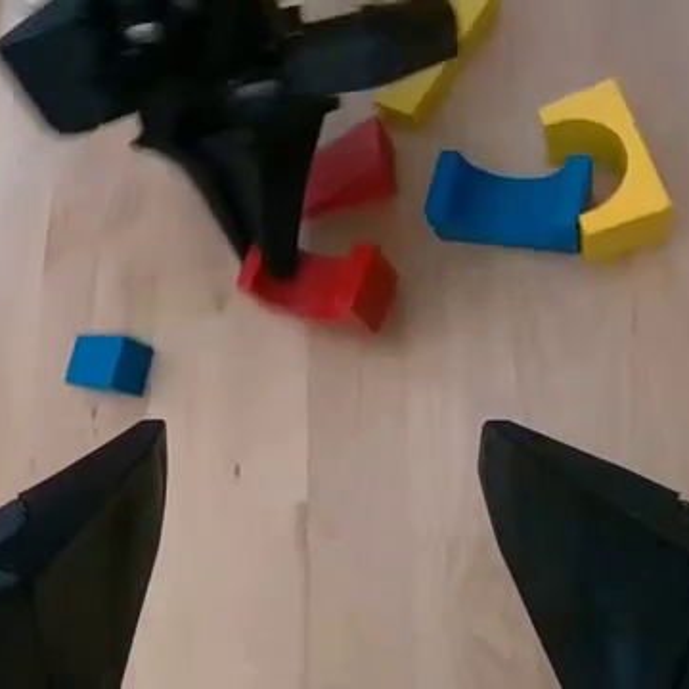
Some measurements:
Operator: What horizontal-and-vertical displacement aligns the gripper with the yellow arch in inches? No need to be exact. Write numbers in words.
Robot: Right five inches, up two inches
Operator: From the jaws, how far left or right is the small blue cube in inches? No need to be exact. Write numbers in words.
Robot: Left four inches
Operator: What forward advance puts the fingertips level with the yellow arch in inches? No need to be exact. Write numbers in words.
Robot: Six inches
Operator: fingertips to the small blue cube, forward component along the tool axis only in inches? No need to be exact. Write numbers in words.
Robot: Eight inches
